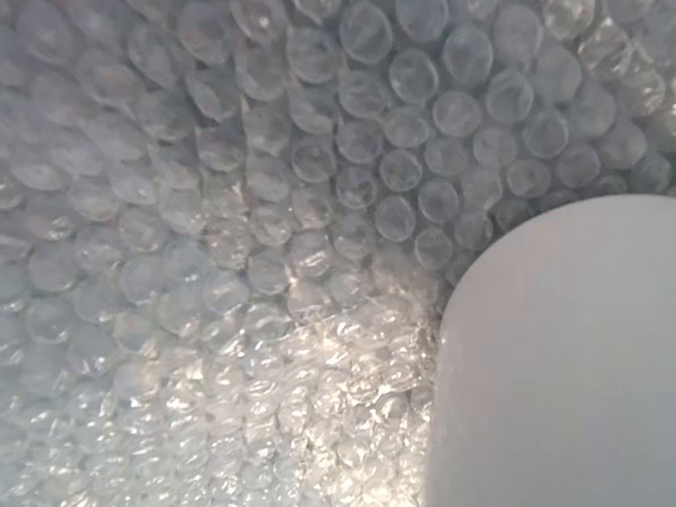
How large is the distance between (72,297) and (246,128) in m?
0.063

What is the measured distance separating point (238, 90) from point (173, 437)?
4.02 inches

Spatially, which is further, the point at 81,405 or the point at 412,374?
the point at 81,405

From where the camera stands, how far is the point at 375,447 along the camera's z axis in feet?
0.510

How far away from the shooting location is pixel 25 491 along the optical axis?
0.184 m

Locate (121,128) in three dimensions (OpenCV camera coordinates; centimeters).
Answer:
(-4.2, -2.4, 11.0)

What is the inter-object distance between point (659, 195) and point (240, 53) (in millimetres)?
89

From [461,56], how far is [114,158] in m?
0.074

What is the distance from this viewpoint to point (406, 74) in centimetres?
9.3

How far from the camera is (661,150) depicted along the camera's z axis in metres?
0.092

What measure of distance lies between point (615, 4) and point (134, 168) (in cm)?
9.9

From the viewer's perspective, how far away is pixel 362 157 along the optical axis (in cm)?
10.5

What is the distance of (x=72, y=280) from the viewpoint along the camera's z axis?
13.4 cm

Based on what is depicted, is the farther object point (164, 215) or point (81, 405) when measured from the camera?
point (81, 405)

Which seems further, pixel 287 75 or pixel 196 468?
pixel 196 468

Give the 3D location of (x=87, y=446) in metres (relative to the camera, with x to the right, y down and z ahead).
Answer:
(-0.069, 0.051, 0.168)

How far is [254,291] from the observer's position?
0.422ft

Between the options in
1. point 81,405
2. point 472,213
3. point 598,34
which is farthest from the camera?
point 81,405

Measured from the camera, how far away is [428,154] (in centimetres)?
10.2

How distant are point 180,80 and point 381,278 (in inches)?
2.27

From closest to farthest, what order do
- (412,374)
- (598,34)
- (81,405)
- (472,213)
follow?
(598,34) < (472,213) < (412,374) < (81,405)

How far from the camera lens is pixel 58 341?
0.145 meters

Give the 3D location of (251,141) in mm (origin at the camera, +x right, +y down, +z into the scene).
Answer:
(-17, -22, 107)
